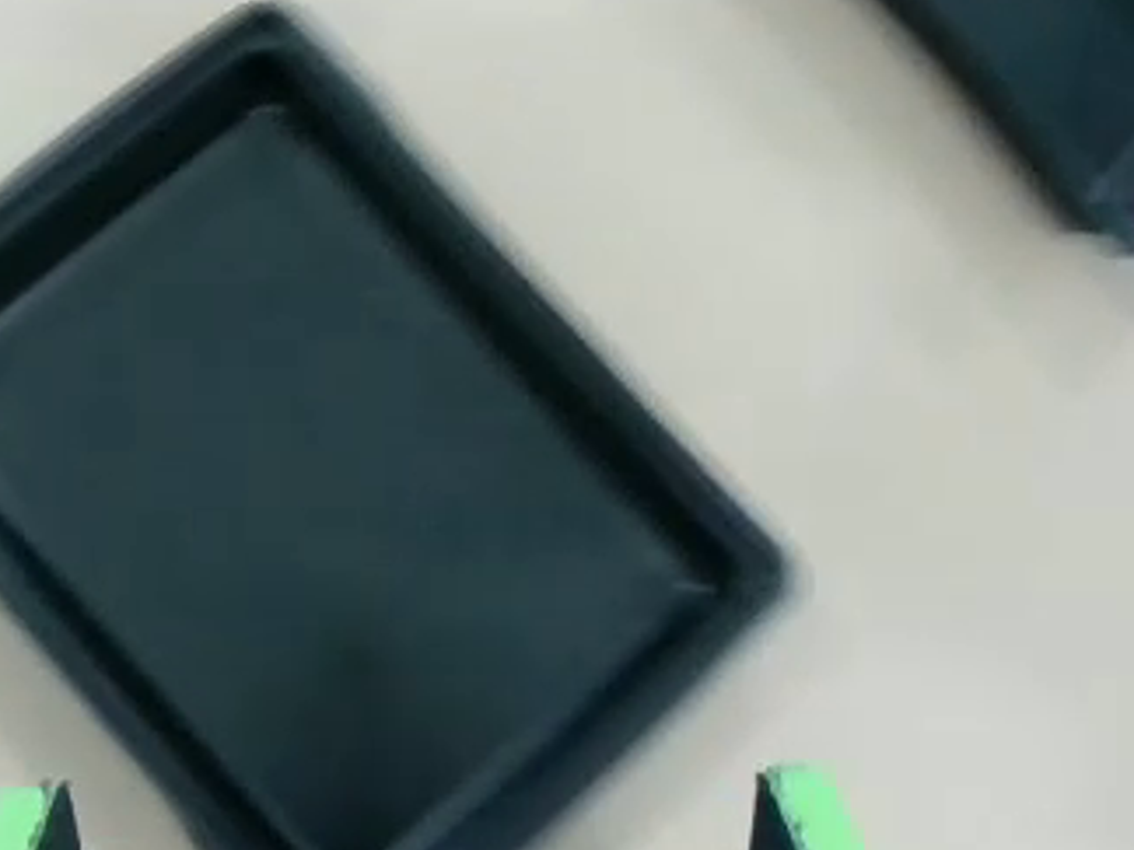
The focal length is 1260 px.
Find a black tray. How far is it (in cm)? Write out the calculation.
Position in the image: (320, 501)
Opposite edges: (15, 179), (572, 794)
Size in pixels = sqrt((572 - 15)^2 + (794 - 179)^2) = 830 px
Physical size: about 18.5 cm
Depth = focal length * physical size / size in pixels = 1260 * 18.5 / 830 = 28.1 cm
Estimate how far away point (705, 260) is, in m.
0.32
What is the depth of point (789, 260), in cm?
32.2
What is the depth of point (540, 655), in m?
0.29
